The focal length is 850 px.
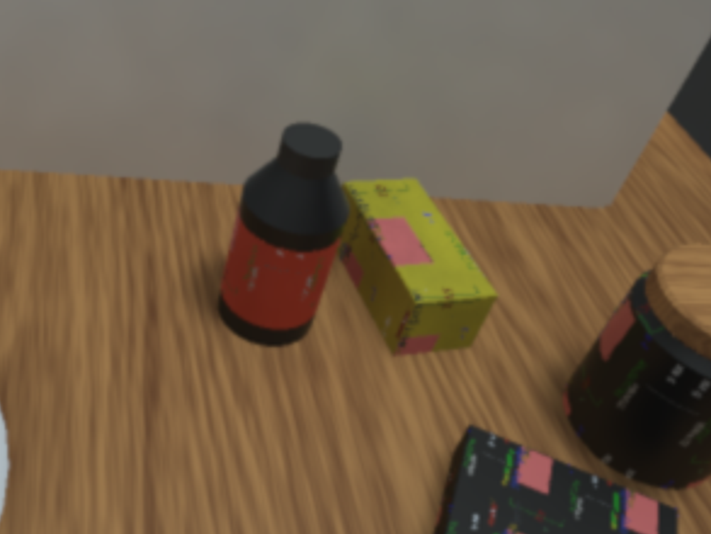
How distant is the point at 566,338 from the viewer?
0.548m

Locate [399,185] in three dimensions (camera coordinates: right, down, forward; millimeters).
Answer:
(26, -51, 546)

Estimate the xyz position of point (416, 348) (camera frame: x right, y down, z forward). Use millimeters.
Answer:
(33, 46, 498)

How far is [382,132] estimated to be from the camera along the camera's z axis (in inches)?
22.69

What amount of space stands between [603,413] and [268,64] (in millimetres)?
273

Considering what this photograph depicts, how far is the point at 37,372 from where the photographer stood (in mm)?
417

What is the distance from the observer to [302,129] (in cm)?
42.4

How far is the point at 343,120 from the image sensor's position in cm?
56.3

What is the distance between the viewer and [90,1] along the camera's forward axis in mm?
466

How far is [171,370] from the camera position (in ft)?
1.453

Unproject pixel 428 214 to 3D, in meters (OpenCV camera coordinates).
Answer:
(0.042, -0.031, 0.530)

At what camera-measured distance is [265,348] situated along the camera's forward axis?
1.554 feet

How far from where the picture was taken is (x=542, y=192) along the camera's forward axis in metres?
0.647
